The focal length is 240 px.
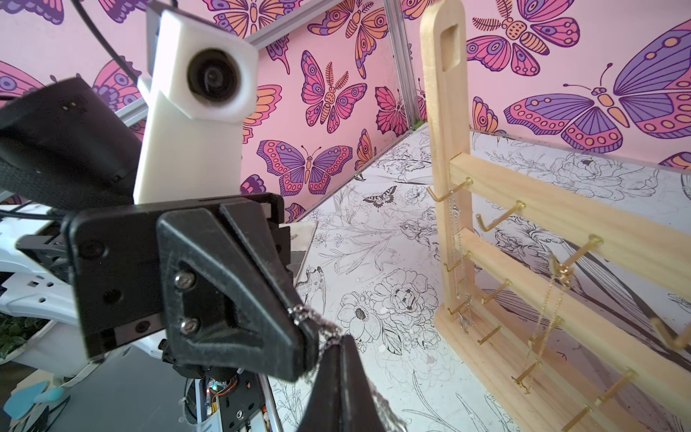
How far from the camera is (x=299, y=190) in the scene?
74.7 cm

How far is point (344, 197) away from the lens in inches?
26.93

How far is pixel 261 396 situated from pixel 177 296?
1.268ft

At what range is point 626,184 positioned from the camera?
0.420 m

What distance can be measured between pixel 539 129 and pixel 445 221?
1.670ft

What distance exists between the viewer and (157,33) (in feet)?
0.322

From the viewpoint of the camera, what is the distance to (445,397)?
0.322 metres

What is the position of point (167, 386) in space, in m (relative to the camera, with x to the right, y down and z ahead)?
(-0.356, 0.316, 0.481)

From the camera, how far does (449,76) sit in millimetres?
167

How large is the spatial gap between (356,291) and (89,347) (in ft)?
1.315

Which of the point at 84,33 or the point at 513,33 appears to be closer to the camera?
the point at 84,33

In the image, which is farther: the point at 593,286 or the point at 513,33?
the point at 513,33

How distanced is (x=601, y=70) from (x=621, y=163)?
0.517 feet

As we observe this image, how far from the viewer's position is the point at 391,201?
60.5 centimetres

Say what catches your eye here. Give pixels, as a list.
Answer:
- separate fine gold chain (550, 299)

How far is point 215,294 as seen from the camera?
111 mm

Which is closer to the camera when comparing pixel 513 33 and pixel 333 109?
pixel 513 33

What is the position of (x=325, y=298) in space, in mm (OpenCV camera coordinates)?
(-41, 152, 489)
